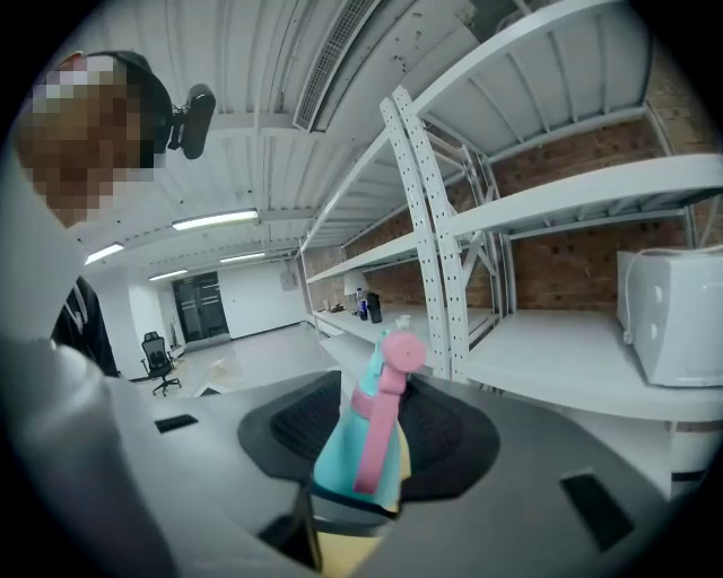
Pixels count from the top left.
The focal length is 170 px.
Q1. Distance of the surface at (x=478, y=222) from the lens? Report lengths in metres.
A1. Somewhere near 0.349 metres.

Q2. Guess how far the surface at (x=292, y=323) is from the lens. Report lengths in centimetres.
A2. Approximately 625.0 centimetres.

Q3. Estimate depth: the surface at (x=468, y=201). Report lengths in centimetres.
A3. Its depth is about 88.9 centimetres.

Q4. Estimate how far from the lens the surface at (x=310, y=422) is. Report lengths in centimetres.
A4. Around 7.1 centimetres.

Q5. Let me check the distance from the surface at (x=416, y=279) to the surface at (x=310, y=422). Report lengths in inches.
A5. 56.9 inches or so.

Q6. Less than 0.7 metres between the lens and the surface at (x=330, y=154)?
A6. no

